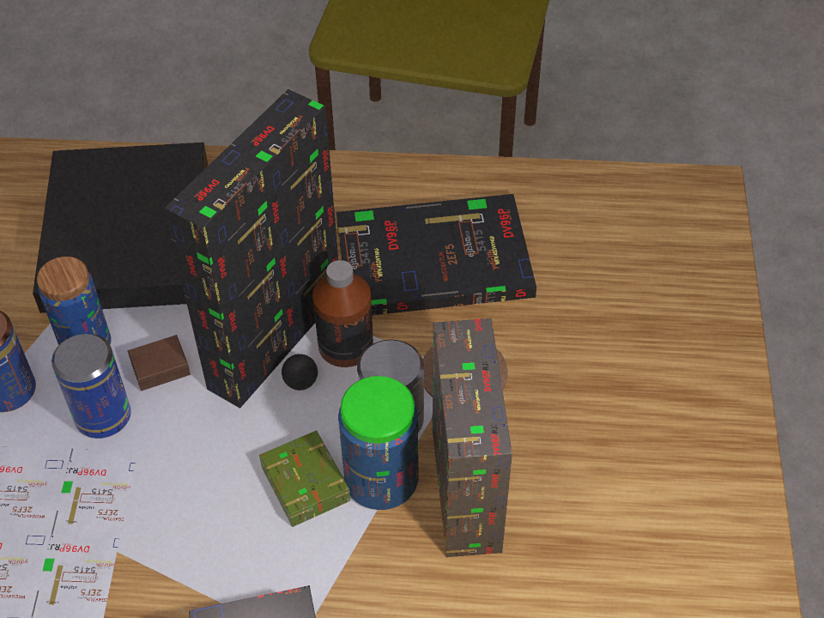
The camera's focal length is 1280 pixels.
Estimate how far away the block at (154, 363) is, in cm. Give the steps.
Real span ≈ 6.2 cm
Endpoints: (133, 371), (184, 354)
Span in the image = √((184 - 133)² + (371 - 354)²) = 54 px
Depth = focal length × real span / span in the image = 1280 × 6.2 / 54 = 147.0 cm
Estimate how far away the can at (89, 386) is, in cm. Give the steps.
Real span ≈ 6.4 cm
Endpoints: (63, 395), (120, 376)
Span in the image = √((120 - 63)² + (395 - 376)²) = 60 px
Depth = focal length × real span / span in the image = 1280 × 6.4 / 60 = 136.5 cm
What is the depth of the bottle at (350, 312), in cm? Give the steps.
Real span ≈ 6.4 cm
Endpoints: (315, 316), (370, 311)
Span in the image = √((370 - 315)² + (316 - 311)²) = 55 px
Depth = focal length × real span / span in the image = 1280 × 6.4 / 55 = 148.9 cm
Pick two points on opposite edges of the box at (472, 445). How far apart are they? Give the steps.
Real span ≈ 25.8 cm
Endpoints: (459, 321), (484, 554)
Span in the image = √((484 - 459)² + (554 - 321)²) = 234 px
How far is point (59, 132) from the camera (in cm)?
305.1
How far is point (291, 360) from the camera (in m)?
1.496
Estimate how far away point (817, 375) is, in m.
2.598
